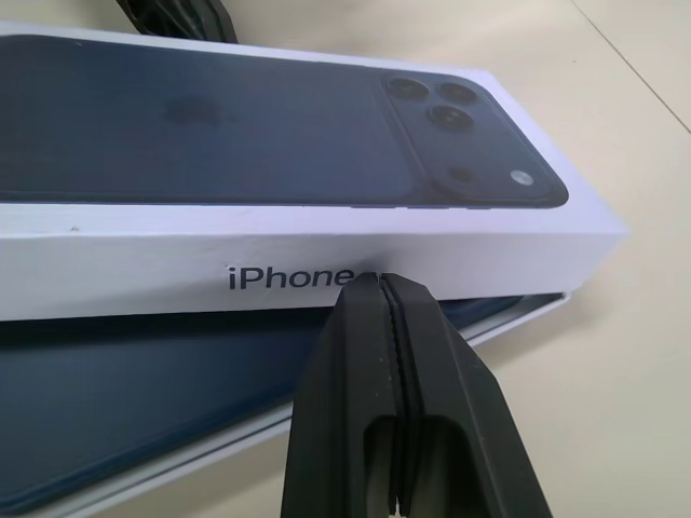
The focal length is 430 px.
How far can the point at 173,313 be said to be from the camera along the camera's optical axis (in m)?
0.10

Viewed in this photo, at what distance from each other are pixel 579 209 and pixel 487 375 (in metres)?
0.07

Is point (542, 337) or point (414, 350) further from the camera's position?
point (542, 337)

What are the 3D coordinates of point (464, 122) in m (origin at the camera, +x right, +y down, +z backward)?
(0.041, -0.044, -0.138)

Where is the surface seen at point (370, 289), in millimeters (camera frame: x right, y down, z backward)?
(6, 6, -84)

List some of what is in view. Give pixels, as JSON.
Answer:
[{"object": "phone", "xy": [163, 399]}]

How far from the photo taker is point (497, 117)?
14.6cm

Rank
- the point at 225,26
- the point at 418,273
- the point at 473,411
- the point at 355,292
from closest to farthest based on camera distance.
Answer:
the point at 473,411, the point at 355,292, the point at 418,273, the point at 225,26

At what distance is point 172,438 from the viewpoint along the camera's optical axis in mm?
95

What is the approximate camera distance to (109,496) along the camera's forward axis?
91 mm

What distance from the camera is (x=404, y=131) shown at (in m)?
0.13

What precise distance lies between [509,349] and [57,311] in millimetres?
123

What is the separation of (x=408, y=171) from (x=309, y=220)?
36 mm

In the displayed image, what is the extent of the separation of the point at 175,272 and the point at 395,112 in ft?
0.27

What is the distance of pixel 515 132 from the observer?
0.462ft

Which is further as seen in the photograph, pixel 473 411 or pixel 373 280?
pixel 373 280

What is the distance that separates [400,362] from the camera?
66mm

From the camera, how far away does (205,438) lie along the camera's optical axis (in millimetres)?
99
